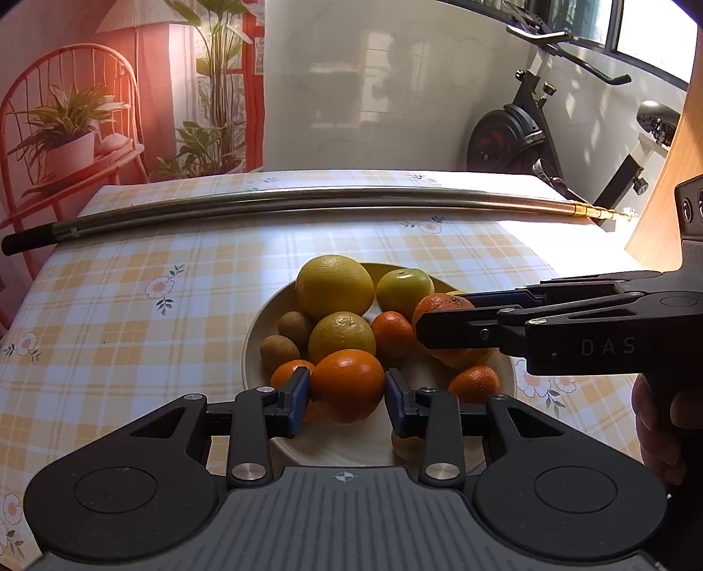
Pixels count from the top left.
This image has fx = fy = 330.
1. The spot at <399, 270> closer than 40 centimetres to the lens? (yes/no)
Yes
